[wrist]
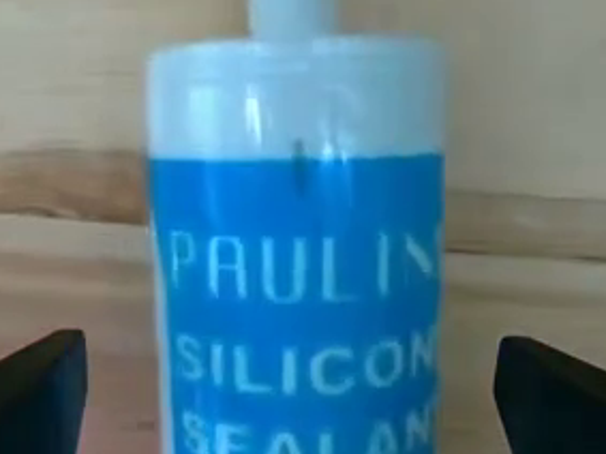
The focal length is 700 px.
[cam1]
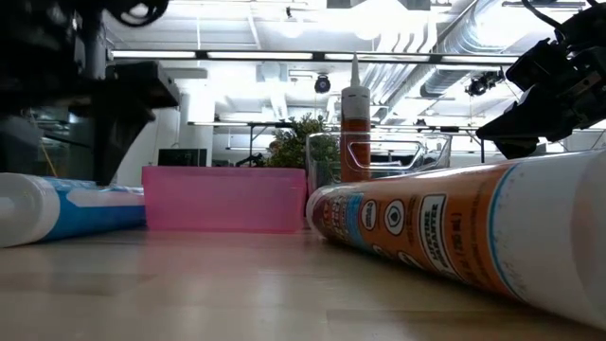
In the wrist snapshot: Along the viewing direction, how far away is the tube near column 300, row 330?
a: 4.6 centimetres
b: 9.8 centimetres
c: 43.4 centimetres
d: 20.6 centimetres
b
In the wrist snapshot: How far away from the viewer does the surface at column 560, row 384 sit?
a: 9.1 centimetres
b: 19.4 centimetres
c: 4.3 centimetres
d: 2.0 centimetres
a
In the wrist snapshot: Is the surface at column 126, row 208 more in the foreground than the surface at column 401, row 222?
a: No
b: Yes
a
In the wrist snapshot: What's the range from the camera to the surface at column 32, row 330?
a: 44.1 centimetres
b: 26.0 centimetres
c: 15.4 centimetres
c
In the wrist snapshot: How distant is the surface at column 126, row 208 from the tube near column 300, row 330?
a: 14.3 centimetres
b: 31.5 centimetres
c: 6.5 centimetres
c
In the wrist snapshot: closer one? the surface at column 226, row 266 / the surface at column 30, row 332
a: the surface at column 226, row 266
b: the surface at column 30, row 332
a
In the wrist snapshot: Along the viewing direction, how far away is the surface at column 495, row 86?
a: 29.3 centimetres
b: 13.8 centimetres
b
